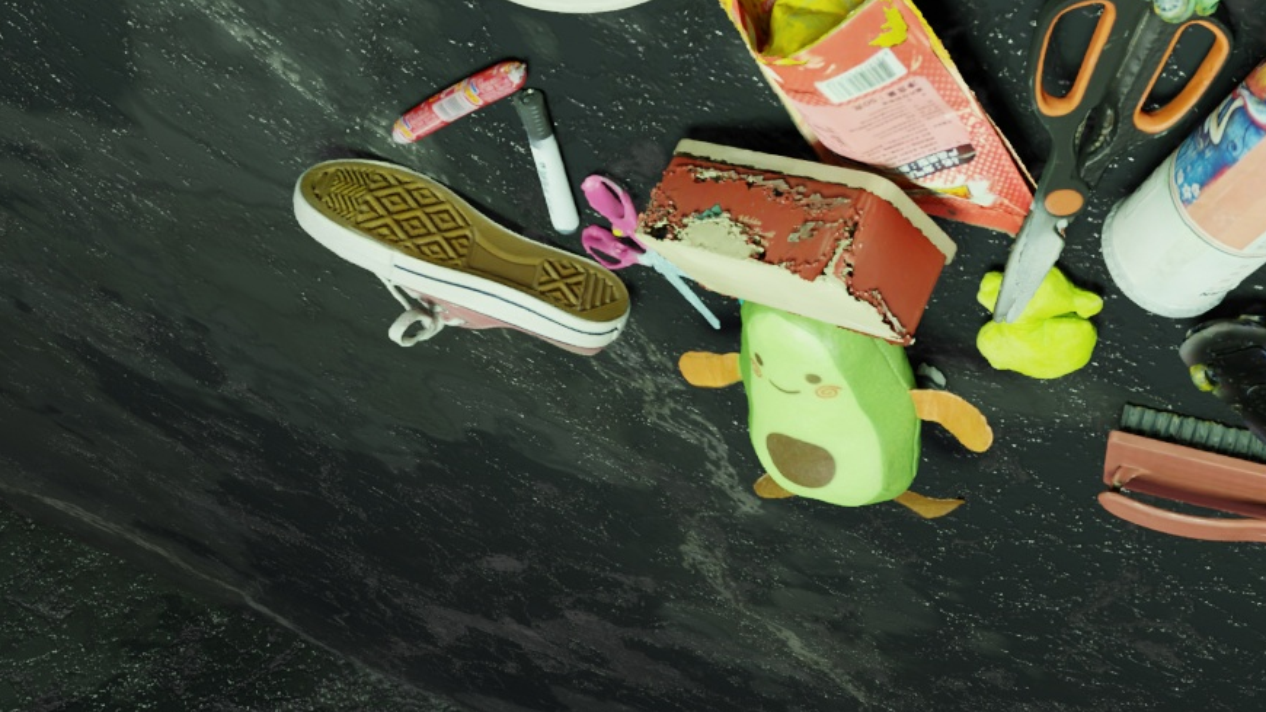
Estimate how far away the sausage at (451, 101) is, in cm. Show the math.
Edges: (391, 133), (527, 67)
Physical size parallel to the image plane ≈ 9.4 cm
Size in the image = √((527 - 391)² + (133 - 67)²) = 151 px
Focal length ≈ 1340 px
Distance = focal length × physical size / size in the image = 1340 × 9.4 / 151 = 83.4 cm
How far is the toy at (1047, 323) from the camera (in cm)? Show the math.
Edges: (977, 300), (1104, 300)
Physical size parallel to the image plane ≈ 7.6 cm
Size in the image = 1104 - 977 = 127 px
Distance = focal length × physical size / size in the image = 1340 × 7.6 / 127 = 80.2 cm
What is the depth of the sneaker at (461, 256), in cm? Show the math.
Edges: (296, 186), (608, 345)
Physical size parallel to the image plane ≈ 24.4 cm
Size in the image = √((608 - 296)² + (345 - 186)²) = 350 px
Distance = focal length × physical size / size in the image = 1340 × 24.4 / 350 = 93.4 cm
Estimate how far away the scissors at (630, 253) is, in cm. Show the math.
Edges: (602, 175), (712, 327)
Physical size parallel to the image plane ≈ 12.4 cm
Size in the image = √((712 - 602)² + (327 - 175)²) = 188 px
Distance = focal length × physical size / size in the image = 1340 × 12.4 / 188 = 88.4 cm
